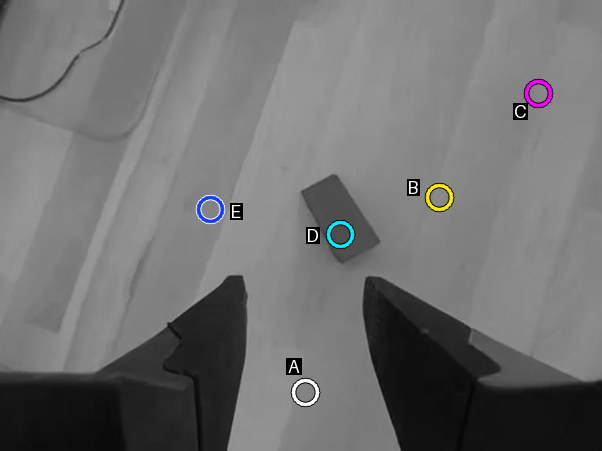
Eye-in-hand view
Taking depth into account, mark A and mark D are 5 inches apart.
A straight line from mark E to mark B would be 7 inches long.
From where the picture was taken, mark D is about 12 inches away.
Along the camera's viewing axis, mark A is 12 inches out.
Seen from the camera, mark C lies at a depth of 13 inches.
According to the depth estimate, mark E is 12 inches from the camera.
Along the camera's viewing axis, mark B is 12 inches out.
